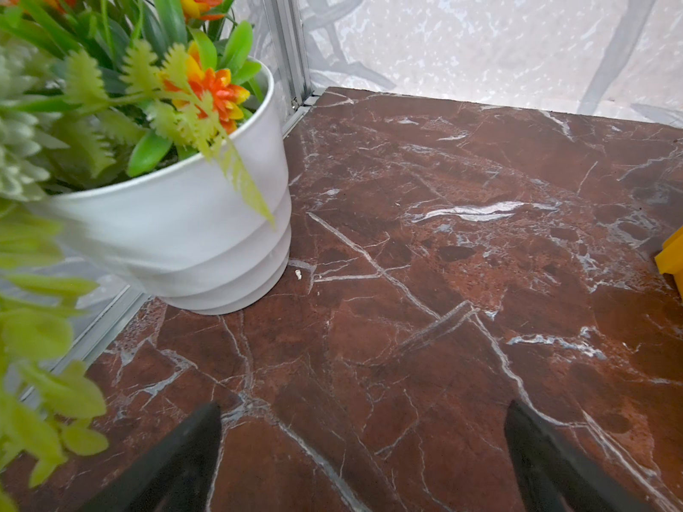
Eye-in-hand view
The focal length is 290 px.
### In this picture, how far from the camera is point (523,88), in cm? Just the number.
34.5

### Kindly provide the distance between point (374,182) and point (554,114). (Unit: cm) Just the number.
24.0

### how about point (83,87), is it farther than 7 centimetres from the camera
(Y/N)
Y

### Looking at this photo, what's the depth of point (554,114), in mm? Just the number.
318

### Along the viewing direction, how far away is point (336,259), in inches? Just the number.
8.9

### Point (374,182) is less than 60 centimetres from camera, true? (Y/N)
Y

